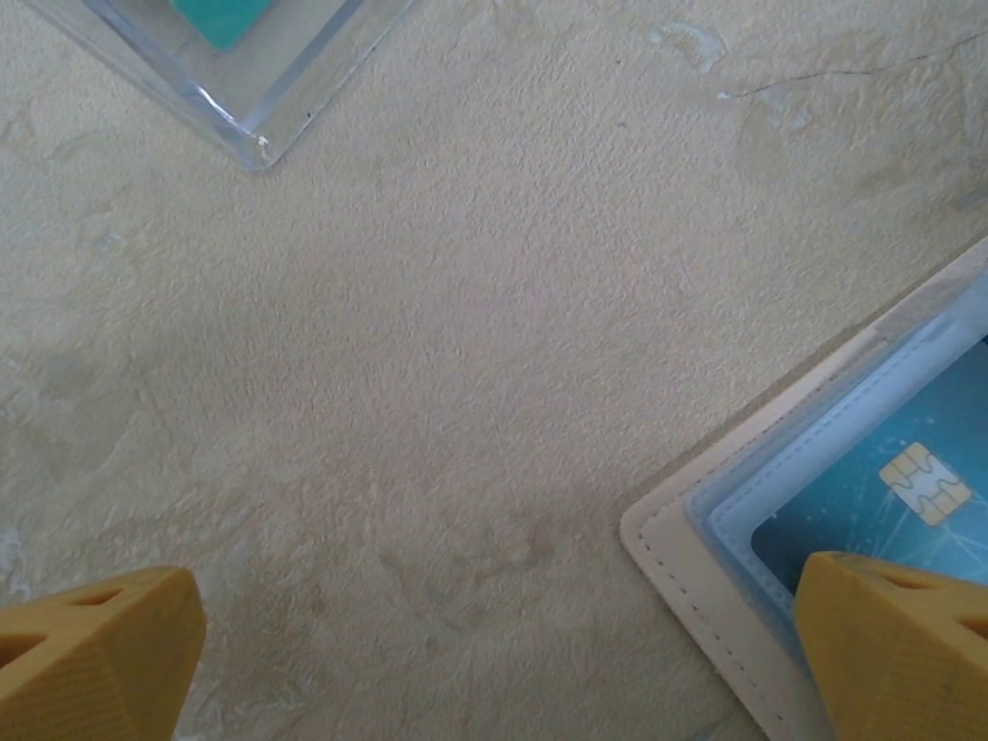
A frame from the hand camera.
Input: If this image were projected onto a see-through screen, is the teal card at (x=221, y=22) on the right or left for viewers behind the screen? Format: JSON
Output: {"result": "right"}
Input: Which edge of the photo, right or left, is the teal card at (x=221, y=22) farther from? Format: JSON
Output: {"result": "right"}
